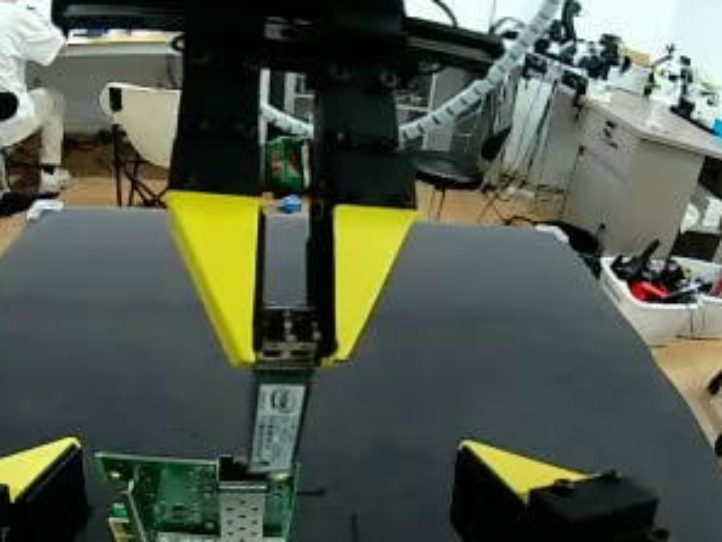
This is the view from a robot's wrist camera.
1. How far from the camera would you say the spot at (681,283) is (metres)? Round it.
about 1.77 m
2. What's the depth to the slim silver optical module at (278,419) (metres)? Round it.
about 0.12 m
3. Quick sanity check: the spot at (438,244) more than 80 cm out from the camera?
no
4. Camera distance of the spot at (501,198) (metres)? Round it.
about 2.72 m
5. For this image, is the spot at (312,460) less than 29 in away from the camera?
yes
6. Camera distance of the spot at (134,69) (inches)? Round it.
about 93 in
